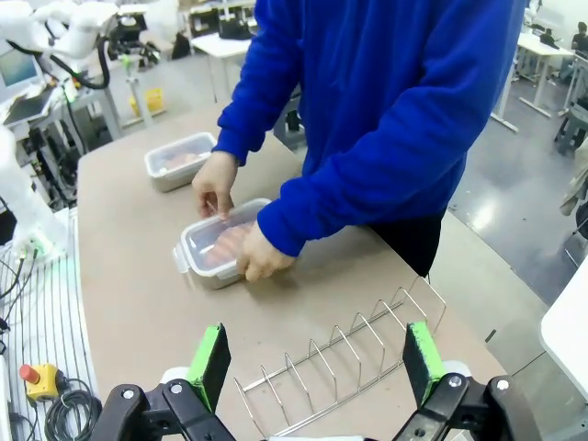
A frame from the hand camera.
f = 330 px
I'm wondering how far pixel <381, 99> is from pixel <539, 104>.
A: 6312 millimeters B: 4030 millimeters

B

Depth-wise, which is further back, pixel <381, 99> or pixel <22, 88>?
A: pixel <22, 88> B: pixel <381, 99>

A

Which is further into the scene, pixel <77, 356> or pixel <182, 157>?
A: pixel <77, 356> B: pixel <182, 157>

B

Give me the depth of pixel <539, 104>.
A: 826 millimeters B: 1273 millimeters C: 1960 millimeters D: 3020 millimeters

D

